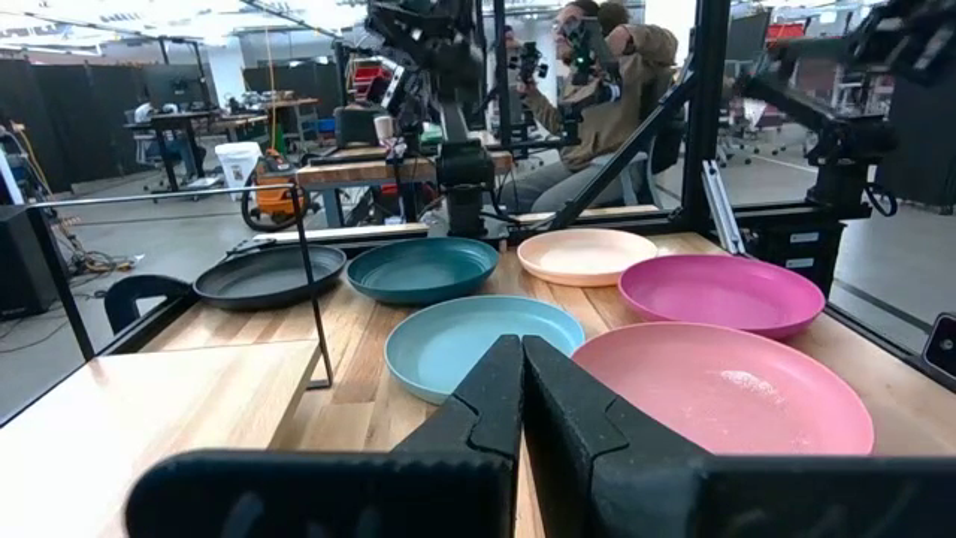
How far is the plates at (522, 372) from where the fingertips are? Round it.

3 centimeters.

